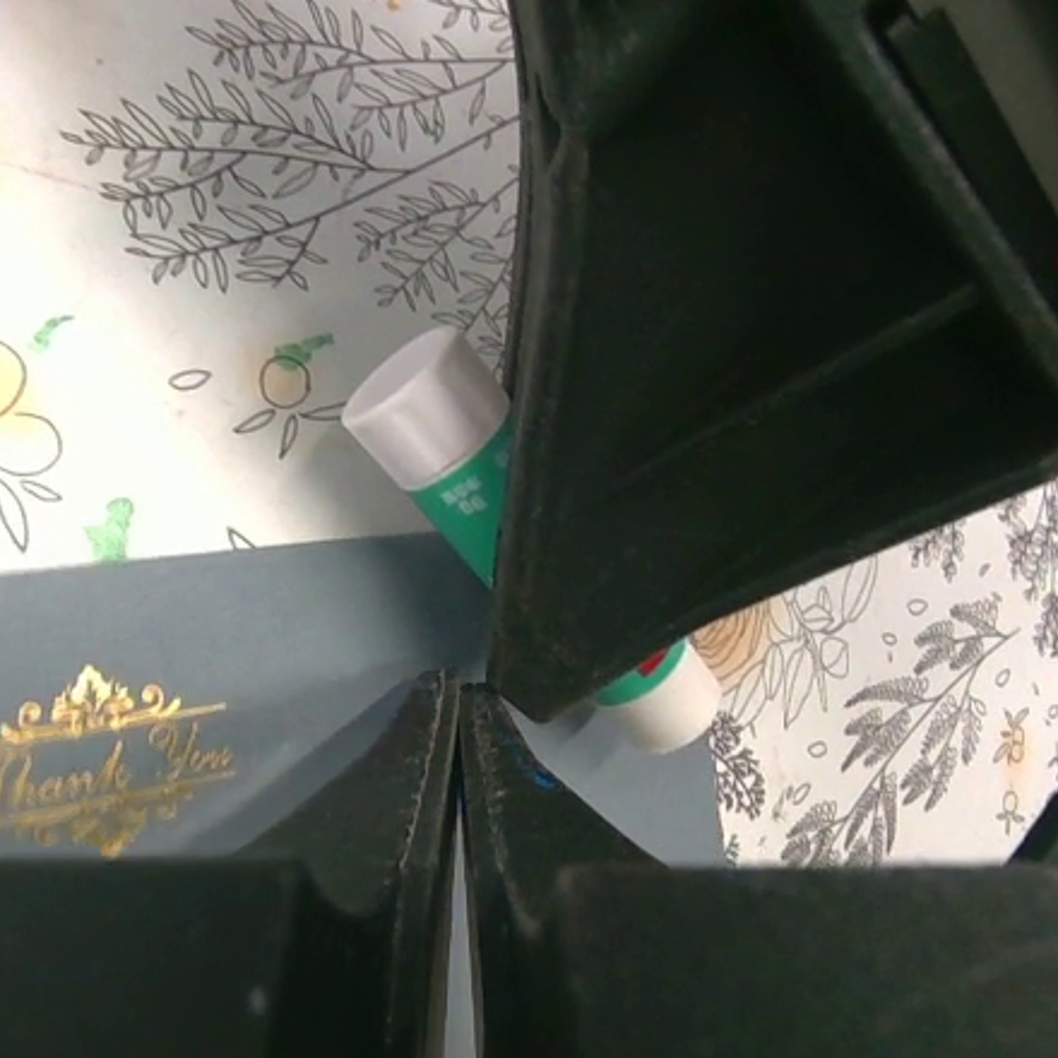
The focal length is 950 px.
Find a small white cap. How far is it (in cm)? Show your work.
Location: (429, 407)
Edges: (372, 455), (483, 363)
Apparent span = √((483 - 372)² + (455 - 363)²) = 144 px
True span ≈ 1.9 cm
Depth = focal length · true span / apparent span = 950 · 1.9 / 144 = 12.5 cm
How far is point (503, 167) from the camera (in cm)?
17.0
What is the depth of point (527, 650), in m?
0.130
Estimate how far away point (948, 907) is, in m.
0.032
